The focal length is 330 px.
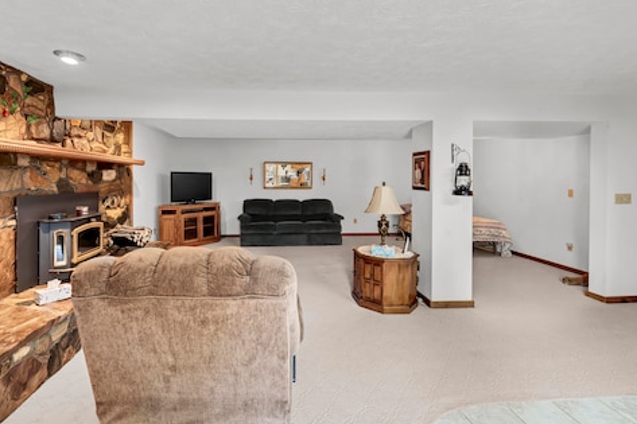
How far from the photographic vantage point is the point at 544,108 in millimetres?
3696

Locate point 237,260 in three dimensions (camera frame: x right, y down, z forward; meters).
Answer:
(-0.36, 0.21, 1.45)

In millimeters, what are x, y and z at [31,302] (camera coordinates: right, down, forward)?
(-2183, 682, 2332)

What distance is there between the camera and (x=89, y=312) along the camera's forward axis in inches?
54.3

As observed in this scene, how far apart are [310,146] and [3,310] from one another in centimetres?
626

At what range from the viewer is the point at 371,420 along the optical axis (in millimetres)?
2084

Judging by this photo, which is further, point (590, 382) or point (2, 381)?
point (590, 382)

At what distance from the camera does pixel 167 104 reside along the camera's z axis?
3.03 meters

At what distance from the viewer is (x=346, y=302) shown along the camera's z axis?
12.6 feet

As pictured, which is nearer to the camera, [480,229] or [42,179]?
[42,179]

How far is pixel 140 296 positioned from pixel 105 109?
248 cm

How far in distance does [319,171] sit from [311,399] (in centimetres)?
593

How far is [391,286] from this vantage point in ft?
11.8

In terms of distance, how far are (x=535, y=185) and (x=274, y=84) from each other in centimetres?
503

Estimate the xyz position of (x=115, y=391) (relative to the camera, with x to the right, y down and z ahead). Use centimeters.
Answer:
(-96, 84, 153)

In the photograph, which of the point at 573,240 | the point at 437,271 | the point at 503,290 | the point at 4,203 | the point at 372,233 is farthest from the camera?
the point at 372,233

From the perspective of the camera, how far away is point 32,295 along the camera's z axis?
8.02 feet

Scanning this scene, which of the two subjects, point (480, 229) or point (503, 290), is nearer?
point (503, 290)

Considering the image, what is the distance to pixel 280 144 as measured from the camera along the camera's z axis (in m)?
7.51

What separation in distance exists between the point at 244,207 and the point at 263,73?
15.6 feet

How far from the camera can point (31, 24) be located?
1644mm

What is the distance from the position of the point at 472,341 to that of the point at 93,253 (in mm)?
3759

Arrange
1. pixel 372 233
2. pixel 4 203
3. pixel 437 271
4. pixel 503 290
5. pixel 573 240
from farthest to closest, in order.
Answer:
pixel 372 233
pixel 573 240
pixel 503 290
pixel 437 271
pixel 4 203
